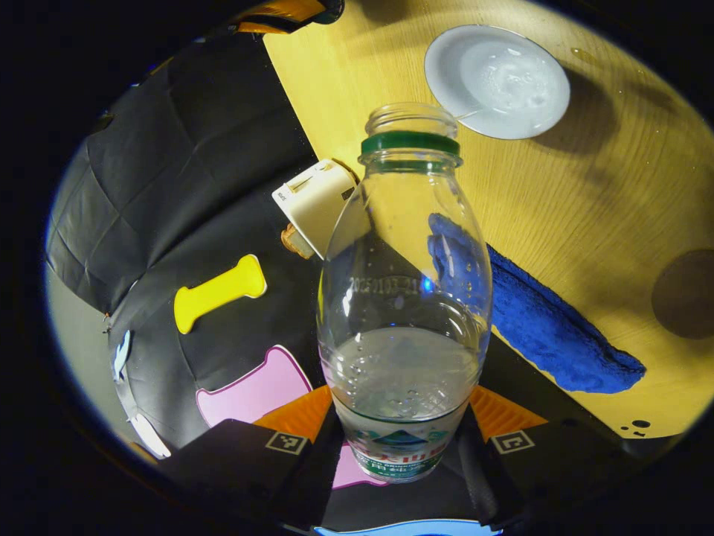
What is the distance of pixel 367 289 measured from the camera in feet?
0.24

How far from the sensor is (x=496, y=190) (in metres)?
0.21

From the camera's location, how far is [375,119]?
72 mm

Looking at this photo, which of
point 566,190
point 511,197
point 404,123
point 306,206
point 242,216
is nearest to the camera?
point 404,123

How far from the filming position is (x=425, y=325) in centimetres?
6.9

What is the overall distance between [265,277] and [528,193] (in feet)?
1.58

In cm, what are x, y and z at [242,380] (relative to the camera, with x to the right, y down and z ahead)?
(-21.8, 22.6, 34.7)

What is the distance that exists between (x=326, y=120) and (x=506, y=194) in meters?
0.43

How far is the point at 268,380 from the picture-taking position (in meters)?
0.33

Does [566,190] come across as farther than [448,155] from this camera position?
Yes

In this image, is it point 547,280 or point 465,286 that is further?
point 547,280

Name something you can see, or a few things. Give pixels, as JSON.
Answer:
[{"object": "clear water bottle", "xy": [404, 298]}, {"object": "brown round coaster", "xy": [695, 292]}, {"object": "white teacup", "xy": [497, 82]}]

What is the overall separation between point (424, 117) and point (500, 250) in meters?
0.26

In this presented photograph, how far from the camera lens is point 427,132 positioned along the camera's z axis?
67mm

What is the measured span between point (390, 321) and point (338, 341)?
0.02m

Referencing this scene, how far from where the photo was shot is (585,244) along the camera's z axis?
5.49 inches

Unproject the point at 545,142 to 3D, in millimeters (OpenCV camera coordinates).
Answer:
(148, -120, 119)

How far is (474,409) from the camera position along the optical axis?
0.274 feet
